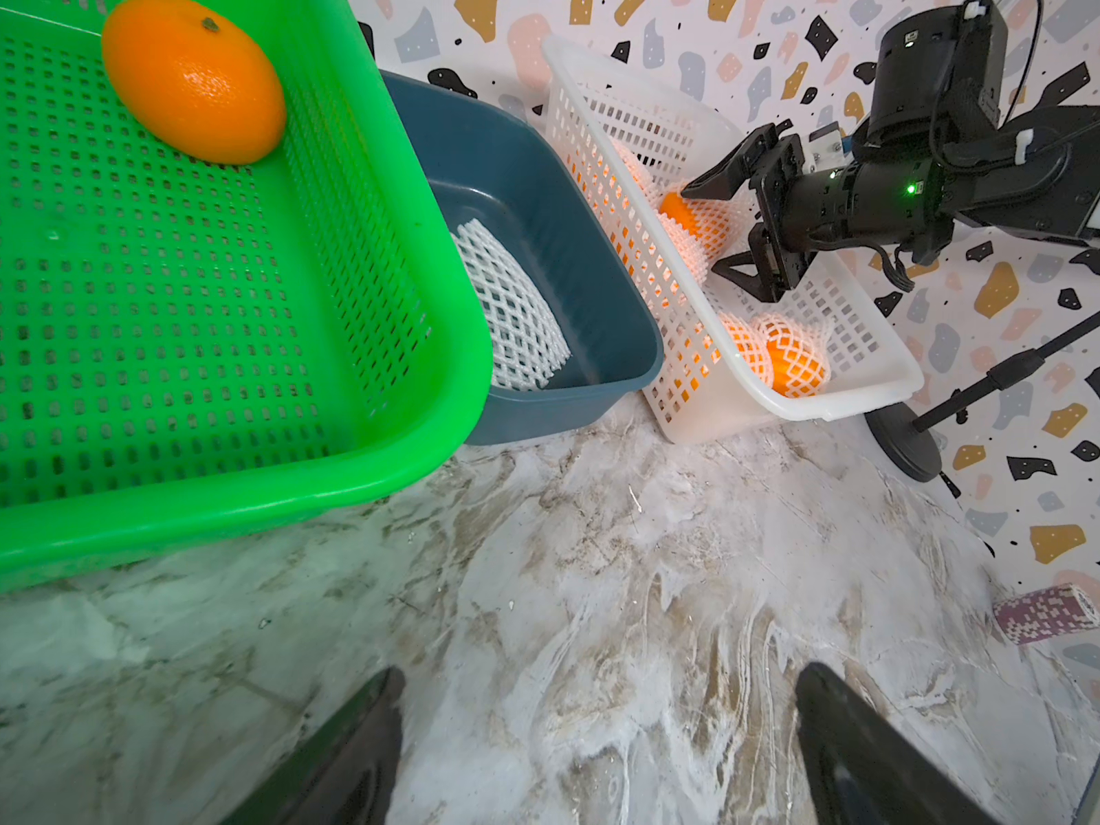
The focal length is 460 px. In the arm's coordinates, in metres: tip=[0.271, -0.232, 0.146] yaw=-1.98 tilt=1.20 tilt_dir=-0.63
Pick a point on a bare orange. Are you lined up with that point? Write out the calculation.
Bare orange: at (191, 84)
Where the gripper would land if it went straight down: (435, 756)
Offset right in the picture ≈ -0.188 m
Offset up in the picture ≈ 0.251 m
Picture right, in the arm's axes = (cos(yaw), sin(yaw)) = (cos(-1.98), sin(-1.98)) = (-0.398, -0.917)
Picture up, in the arm's axes = (-sin(yaw), cos(yaw)) = (0.917, -0.398)
Move = offset right × picture right + offset up × picture up = -0.188 × (-0.398, -0.917) + 0.251 × (0.917, -0.398) = (0.305, 0.072) m
Goal = tip + move = (0.271, -0.232) + (0.305, 0.072) = (0.576, -0.160) m
Distance to move = √(0.305² + 0.072²) = 0.313 m
Lined up (within 0.02 m)? 0.313 ≥ 0.02, so no
